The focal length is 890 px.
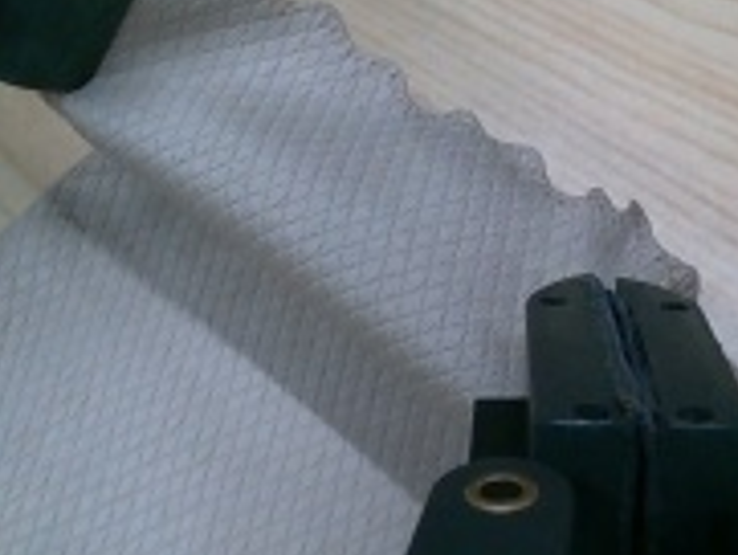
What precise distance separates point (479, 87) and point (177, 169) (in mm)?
67

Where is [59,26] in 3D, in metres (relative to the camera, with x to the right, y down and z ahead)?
(-0.043, -0.035, 0.137)

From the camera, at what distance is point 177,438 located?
14.2cm

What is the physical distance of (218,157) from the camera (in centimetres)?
12.8

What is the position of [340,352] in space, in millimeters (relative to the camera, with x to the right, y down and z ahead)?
(-3, 11, 125)

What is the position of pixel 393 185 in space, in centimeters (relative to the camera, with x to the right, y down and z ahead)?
(0.4, -1.2, 12.0)

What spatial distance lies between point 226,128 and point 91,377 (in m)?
0.054

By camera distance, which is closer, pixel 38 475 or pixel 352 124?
pixel 352 124

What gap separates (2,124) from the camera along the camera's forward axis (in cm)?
19.2

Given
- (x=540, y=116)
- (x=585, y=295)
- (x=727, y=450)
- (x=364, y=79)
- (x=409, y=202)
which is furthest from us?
(x=540, y=116)

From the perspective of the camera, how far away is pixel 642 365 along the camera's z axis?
0.079 meters

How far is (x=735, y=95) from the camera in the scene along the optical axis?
159mm

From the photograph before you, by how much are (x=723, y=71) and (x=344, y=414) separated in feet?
0.324

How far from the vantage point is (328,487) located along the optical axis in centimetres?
12.5

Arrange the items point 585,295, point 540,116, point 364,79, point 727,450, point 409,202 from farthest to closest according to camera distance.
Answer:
point 540,116 > point 364,79 > point 409,202 > point 585,295 > point 727,450

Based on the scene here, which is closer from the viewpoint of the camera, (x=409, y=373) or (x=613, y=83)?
(x=409, y=373)

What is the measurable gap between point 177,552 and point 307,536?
20 millimetres

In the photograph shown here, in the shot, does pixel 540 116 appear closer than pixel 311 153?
No

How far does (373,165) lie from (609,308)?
4.5 cm

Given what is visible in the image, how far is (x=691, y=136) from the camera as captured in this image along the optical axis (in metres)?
0.157

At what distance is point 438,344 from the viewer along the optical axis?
103 mm

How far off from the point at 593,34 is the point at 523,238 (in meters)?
0.080

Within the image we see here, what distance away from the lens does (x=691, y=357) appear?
0.078 meters
